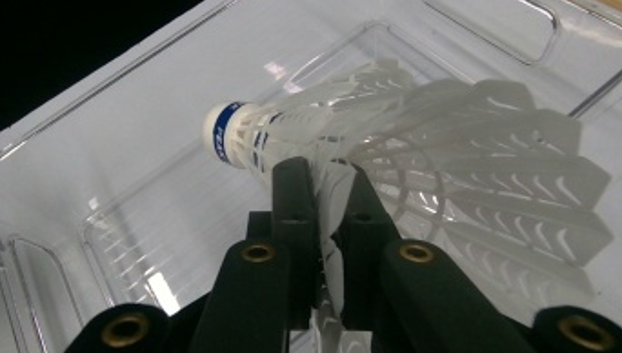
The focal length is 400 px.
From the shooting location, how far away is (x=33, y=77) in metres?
0.33

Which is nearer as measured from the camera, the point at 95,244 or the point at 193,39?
the point at 95,244

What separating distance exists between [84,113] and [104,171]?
6.4cm

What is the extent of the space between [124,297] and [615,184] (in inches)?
10.64

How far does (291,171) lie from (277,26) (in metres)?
0.24

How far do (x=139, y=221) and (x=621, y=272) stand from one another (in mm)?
257

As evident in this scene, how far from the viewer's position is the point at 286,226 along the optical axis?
80 millimetres

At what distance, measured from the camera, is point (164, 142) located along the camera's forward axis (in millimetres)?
270

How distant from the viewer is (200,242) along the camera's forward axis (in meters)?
0.23

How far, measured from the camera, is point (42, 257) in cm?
24.3

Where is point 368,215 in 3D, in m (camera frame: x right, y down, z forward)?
(0.012, 0.008, 0.082)

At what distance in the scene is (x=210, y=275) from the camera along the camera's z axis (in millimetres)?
218

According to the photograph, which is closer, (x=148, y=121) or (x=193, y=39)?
(x=148, y=121)

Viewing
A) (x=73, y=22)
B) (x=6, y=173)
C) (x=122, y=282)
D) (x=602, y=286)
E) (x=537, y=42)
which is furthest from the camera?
(x=73, y=22)

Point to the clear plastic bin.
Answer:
(124,119)

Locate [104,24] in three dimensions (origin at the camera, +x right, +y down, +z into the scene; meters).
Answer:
(-0.188, -0.139, 0.348)

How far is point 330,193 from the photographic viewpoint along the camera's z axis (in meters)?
0.10

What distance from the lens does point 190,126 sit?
273 millimetres

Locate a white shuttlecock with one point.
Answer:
[406, 146]
